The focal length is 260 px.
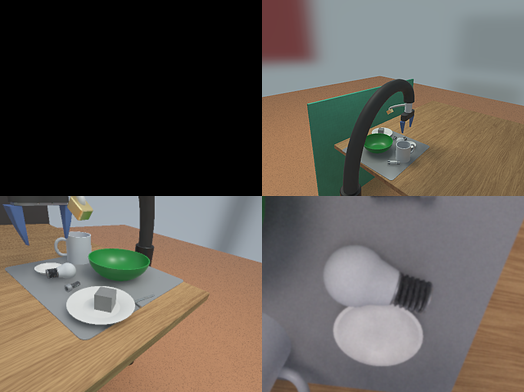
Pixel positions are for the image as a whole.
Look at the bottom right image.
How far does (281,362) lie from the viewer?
0.781ft

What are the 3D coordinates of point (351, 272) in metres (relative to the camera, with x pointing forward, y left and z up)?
(0.160, 0.025, 0.013)

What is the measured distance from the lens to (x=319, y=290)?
0.217m

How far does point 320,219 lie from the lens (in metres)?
0.182

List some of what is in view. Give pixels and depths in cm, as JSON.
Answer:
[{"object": "bulb", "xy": [373, 281], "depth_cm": 16.5}, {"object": "bowl", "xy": [378, 334], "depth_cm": 23.6}]

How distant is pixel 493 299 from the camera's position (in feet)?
0.700

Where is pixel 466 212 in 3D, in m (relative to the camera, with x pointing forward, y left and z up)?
(0.172, -0.050, 0.055)

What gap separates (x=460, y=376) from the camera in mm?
272

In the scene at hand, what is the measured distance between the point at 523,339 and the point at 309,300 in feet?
0.649

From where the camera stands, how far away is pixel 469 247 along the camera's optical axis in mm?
186

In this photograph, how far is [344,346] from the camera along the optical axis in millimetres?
234

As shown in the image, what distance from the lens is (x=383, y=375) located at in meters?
0.275

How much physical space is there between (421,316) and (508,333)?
0.084m
